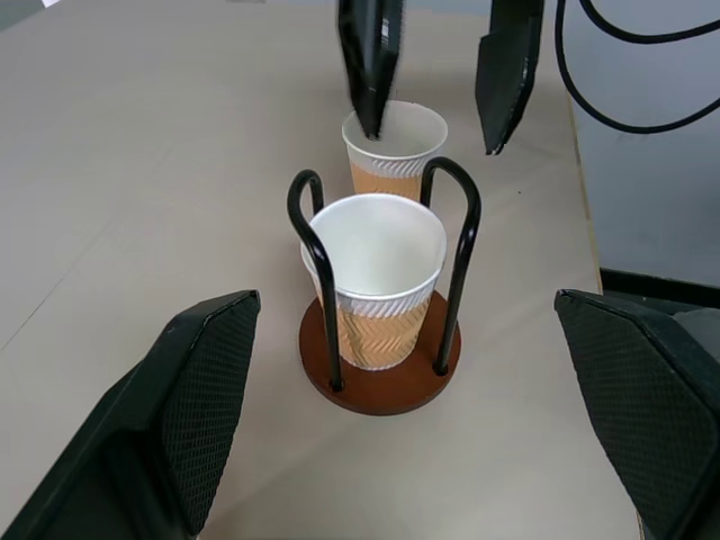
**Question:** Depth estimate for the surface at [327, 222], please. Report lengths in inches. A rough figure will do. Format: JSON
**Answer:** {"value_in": 9}

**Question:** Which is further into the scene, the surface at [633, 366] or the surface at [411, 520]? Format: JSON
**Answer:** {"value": "surface at [411, 520]"}

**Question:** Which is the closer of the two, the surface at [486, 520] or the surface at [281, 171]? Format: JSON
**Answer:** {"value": "surface at [486, 520]"}

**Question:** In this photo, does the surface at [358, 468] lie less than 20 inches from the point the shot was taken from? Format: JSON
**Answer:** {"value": true}

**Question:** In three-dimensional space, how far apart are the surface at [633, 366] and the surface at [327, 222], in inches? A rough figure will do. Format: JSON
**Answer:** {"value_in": 7}

